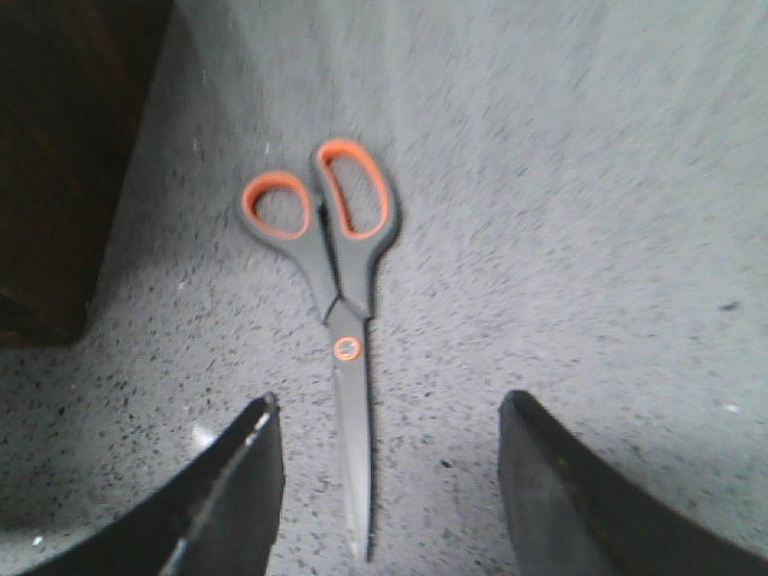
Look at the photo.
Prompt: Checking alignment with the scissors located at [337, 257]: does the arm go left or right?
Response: left

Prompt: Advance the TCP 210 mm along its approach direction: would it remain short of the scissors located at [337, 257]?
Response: no

